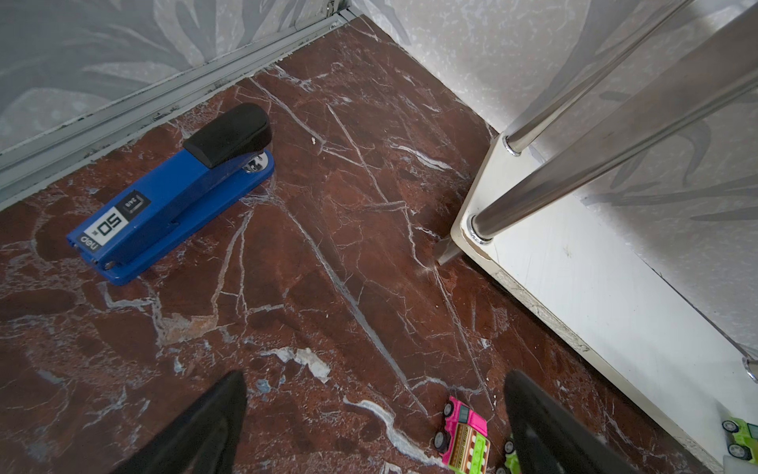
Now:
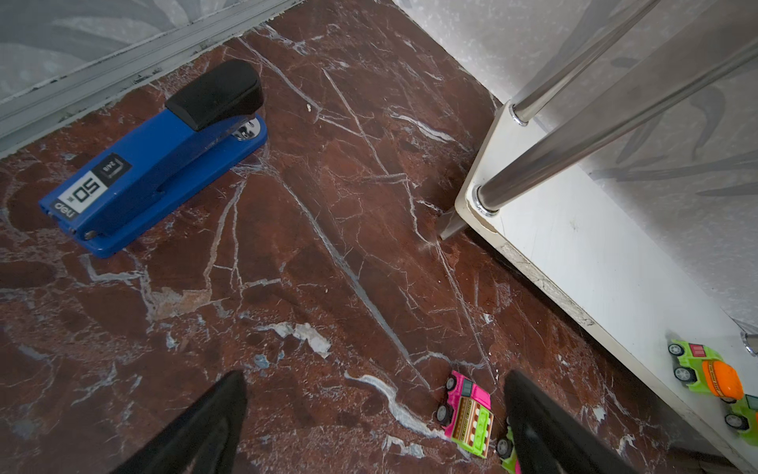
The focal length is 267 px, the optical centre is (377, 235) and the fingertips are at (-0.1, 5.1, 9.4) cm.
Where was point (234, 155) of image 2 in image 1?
[243, 186]
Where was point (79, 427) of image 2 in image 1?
[89, 450]
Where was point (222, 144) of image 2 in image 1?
[232, 177]
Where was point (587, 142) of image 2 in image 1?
[580, 174]
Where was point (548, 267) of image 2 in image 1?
[541, 294]
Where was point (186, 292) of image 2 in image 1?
[194, 317]
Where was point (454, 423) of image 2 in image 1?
[451, 450]
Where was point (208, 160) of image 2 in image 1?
[219, 193]
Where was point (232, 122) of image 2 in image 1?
[243, 158]
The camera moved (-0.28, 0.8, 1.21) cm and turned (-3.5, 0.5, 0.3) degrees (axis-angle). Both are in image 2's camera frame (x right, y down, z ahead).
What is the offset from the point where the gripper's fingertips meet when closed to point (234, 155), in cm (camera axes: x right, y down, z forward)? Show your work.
Same point in image 1: (243, 186)
Lens distortion: small
Corrected for the turn = (243, 186) rotated by (3.5, -0.5, -0.3) degrees = (238, 169)
Shift in y = 169 − 155 = 14 px
Pixels from centre = 169 − 235 = -66 px
Depth = (focal length × move down − pixels from centre × move ahead) ÷ shift = (267 × 0.8 − (-66) × 1.21) ÷ 14 = (213.6 − (-79.86)) ÷ 14 = 293.46 ÷ 14 = 21.0 cm
Right of the camera ≈ -11.3 cm
Down from the camera ≈ -5.9 cm
Offset = (right, down, depth) − fingertips = (-11.3, -5.9, 21.0) − (-0.1, 5.1, 9.4) = (-11.2, -11.0, 11.6) cm
Would closing now pinch that exact spot? no
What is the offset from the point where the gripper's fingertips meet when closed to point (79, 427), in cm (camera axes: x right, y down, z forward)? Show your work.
Same point in image 1: (89, 450)
Lens distortion: small
Corrected for the turn = (89, 450) rotated by (3.5, -0.5, -0.3) degrees = (98, 428)
Shift in x = 98 − 79 = 19 px
Pixels from centre = 98 − 377 = -279 px
Depth = (focal length × move right − pixels from centre × move ahead) ÷ shift = (267 × (-0.28) − (-279) × 1.21) ÷ 19 = (-74.76 − (-337.59)) ÷ 19 = 262.83 ÷ 19 = 13.8 cm
Right of the camera ≈ -15.5 cm
Down from the camera ≈ 9.3 cm
Offset = (right, down, depth) − fingertips = (-15.5, 9.3, 13.8) − (-0.1, 5.1, 9.4) = (-15.4, 4.2, 4.4) cm
Would closing now pinch that exact spot? no
